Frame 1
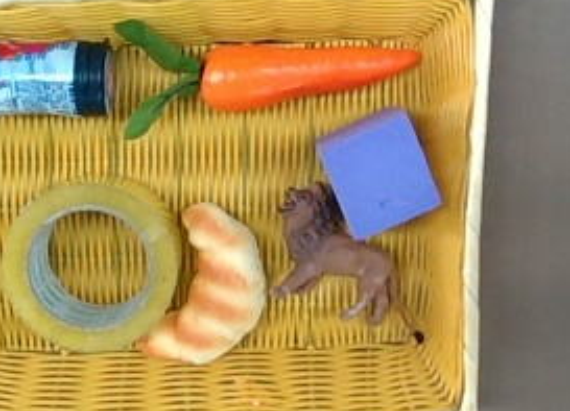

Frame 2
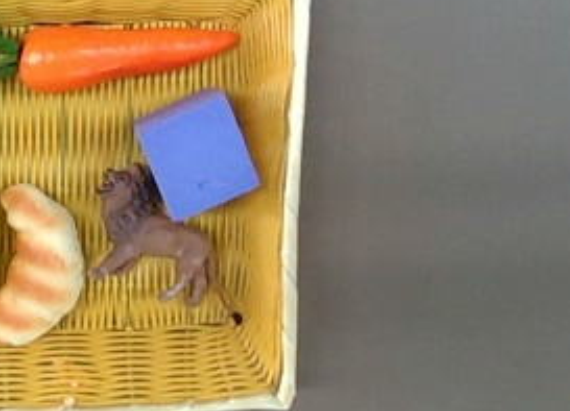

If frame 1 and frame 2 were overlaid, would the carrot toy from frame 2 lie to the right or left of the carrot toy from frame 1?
left
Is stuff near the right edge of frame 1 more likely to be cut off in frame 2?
no
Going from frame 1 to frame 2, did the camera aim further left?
no
